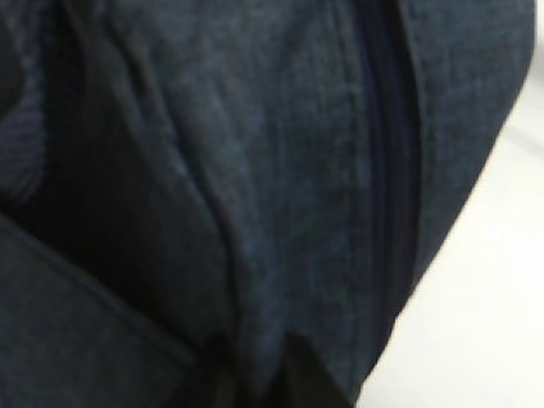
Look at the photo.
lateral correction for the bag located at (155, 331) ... left
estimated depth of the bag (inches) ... 4
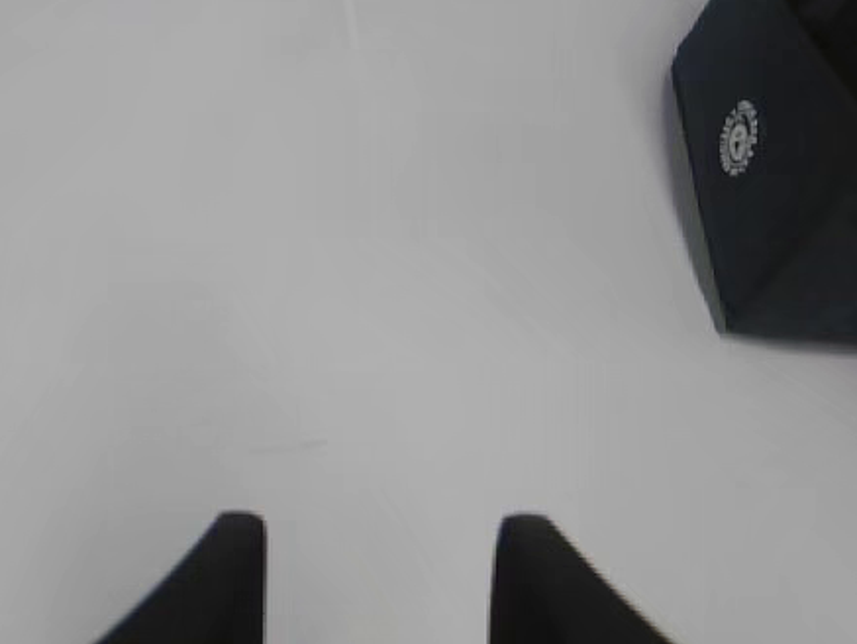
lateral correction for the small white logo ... right
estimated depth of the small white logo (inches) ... 17
